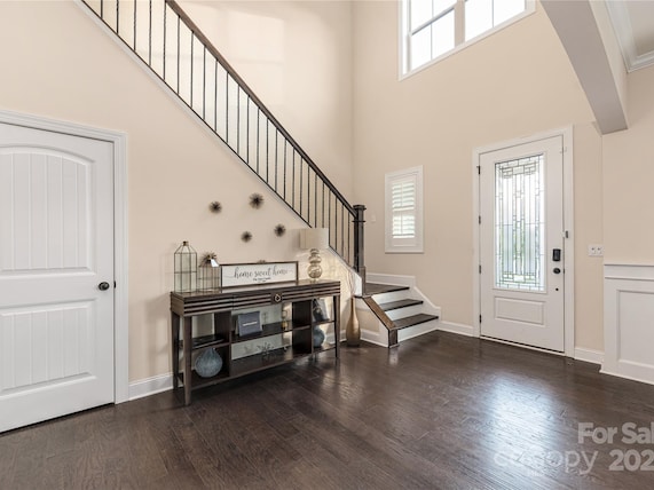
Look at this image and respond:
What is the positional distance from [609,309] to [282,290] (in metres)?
3.08

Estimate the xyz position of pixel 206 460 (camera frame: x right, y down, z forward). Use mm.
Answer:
(-696, 1250, 1955)

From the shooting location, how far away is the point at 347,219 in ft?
19.1

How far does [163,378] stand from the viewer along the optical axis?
9.47ft

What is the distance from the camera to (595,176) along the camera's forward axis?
11.2 ft

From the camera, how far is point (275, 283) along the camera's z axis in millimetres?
3401

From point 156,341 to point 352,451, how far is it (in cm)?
185

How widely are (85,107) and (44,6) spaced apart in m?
0.69

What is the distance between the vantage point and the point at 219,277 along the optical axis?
3.09 m

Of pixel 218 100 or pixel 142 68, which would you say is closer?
pixel 142 68

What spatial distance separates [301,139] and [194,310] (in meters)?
3.70

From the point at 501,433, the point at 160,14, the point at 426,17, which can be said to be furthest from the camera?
the point at 426,17

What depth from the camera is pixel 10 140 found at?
2.29 m

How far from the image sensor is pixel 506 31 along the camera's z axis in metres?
4.07

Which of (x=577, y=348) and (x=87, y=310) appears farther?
(x=577, y=348)

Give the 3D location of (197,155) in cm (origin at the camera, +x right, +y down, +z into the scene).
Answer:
(-118, -82, 308)

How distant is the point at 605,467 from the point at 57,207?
152 inches

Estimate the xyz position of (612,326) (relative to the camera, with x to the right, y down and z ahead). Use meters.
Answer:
(2.67, 0.77, 3.12)

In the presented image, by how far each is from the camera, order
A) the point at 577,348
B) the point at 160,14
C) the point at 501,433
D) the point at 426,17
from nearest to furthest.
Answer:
the point at 501,433
the point at 577,348
the point at 160,14
the point at 426,17

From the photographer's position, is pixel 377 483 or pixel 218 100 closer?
pixel 377 483

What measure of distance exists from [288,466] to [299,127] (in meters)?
4.81

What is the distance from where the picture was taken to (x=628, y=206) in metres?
3.07

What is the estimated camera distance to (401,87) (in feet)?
17.6
